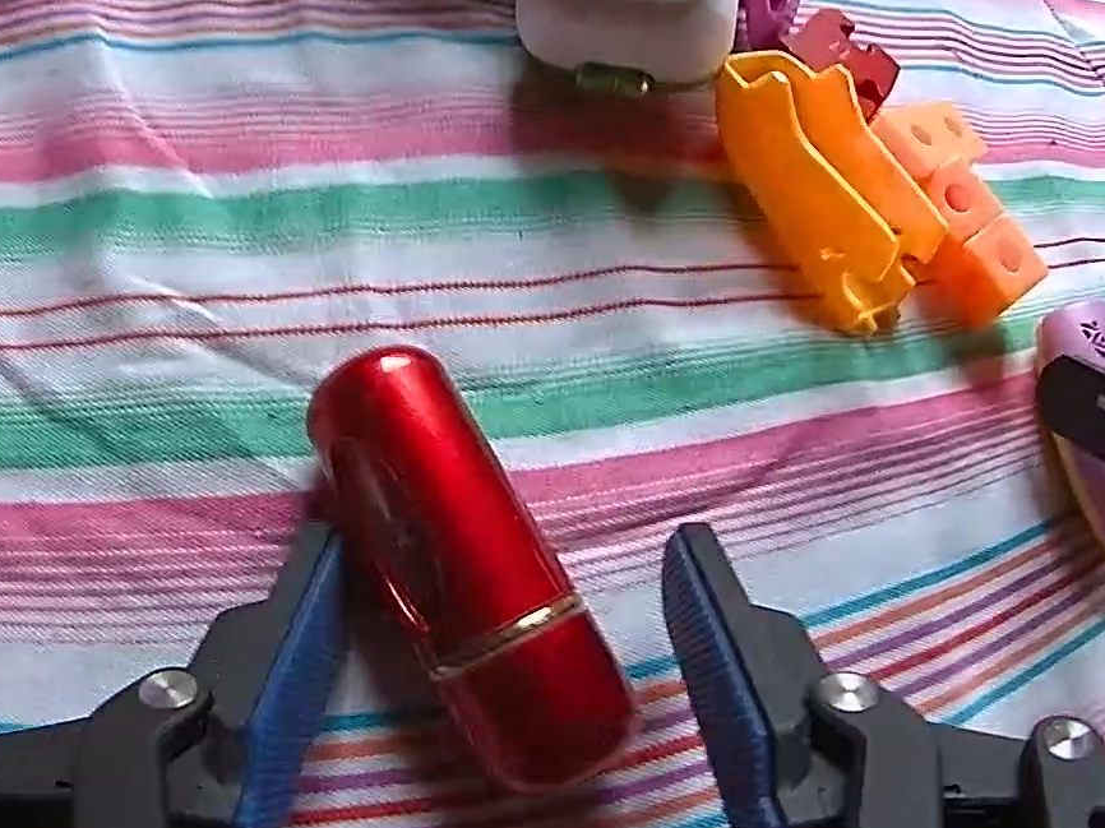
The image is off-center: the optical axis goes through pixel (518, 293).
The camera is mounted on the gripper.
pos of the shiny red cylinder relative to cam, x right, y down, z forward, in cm (0.1, 4.4, 10.0)
